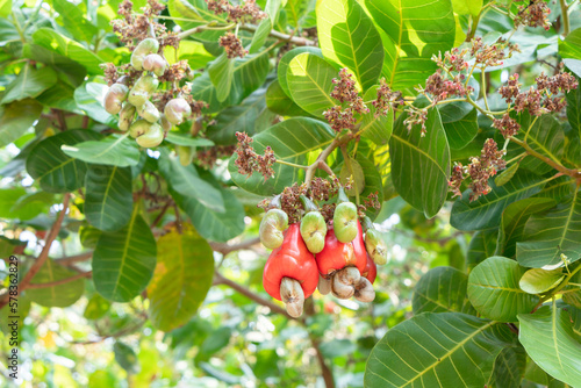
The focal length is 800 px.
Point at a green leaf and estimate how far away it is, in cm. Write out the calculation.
Position in the image: (421, 164)
Edges: (428, 113), (428, 217)
Span in pixels = 217 - 113 = 104 px
Physical span ≈ 11.9 cm
Depth = focal length × physical span / span in pixels = 800 × 11.9 / 104 = 91.5 cm
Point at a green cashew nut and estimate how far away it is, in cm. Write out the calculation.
Position in the image: (273, 228)
Edges: (267, 248), (278, 209)
Span in pixels = √((278 - 267)² + (248 - 209)²) = 41 px
Physical span ≈ 3.8 cm
Depth = focal length × physical span / span in pixels = 800 × 3.8 / 41 = 74.1 cm
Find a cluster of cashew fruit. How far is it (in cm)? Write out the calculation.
Position in the image: (320, 254)
Edges: (269, 257), (386, 253)
Span in pixels = √((386 - 269)² + (257 - 253)²) = 117 px
Physical span ≈ 11.5 cm
Depth = focal length × physical span / span in pixels = 800 × 11.5 / 117 = 78.6 cm
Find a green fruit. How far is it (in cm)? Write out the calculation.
Position in the image: (314, 231)
Edges: (311, 212), (316, 252)
Span in pixels = √((316 - 311)² + (252 - 212)²) = 40 px
Physical span ≈ 4.0 cm
Depth = focal length × physical span / span in pixels = 800 × 4.0 / 40 = 80.0 cm
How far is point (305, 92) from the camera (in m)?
0.94
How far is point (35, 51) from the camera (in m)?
1.22
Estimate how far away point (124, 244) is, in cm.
134.3
